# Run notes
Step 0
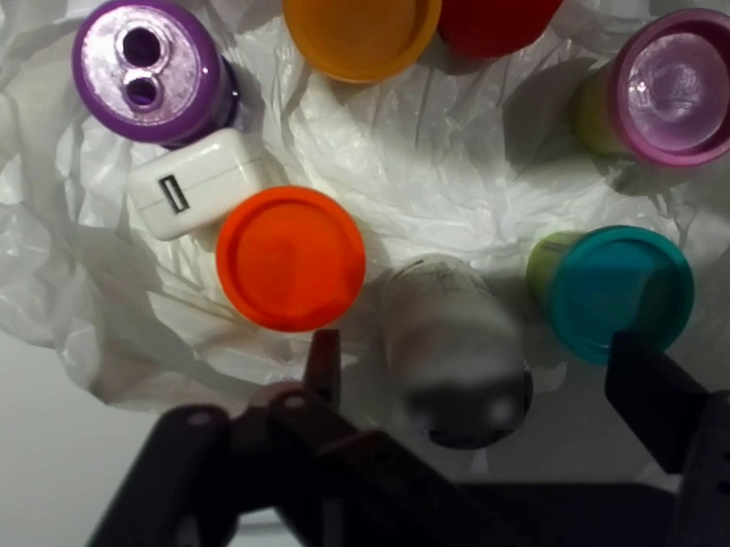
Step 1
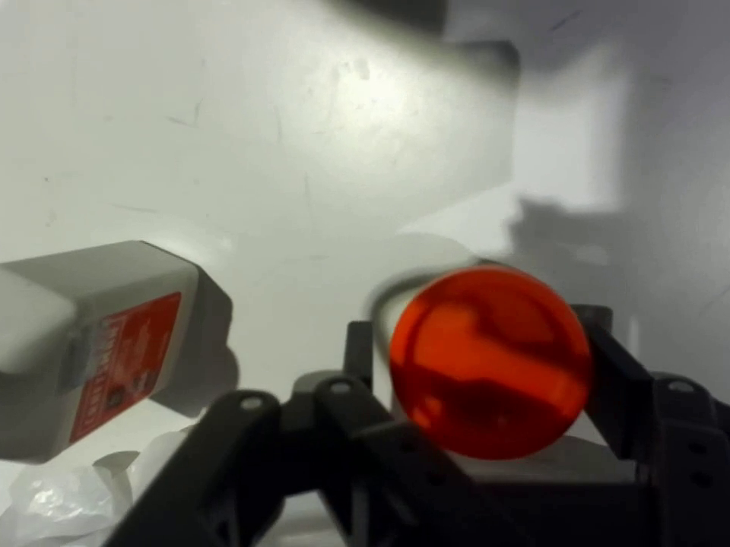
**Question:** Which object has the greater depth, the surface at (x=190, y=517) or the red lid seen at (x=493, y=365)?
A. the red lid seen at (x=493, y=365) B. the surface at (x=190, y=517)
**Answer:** A

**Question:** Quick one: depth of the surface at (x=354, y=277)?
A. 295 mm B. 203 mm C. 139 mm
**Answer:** B

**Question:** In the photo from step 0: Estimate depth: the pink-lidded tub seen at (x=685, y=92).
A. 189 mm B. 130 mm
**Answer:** A

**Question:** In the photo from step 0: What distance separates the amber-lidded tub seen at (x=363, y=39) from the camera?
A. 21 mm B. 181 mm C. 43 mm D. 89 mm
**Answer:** B

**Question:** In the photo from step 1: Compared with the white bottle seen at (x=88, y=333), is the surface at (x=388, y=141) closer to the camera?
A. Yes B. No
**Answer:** B

